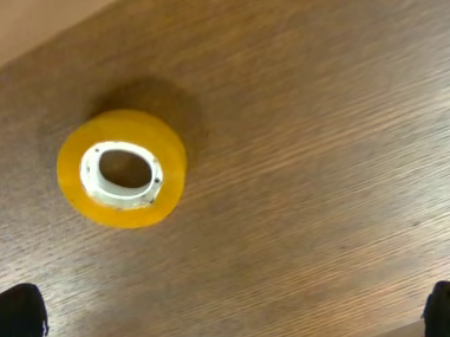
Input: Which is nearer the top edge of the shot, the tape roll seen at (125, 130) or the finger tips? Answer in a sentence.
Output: The tape roll seen at (125, 130) is nearer the top of the shot than the finger tips.
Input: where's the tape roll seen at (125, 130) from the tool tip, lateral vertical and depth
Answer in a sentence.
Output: To touch the tape roll seen at (125, 130), the robot must shift its gripper 1.9 inches to the left, 0.5 inches up and 3.5 inches forward.
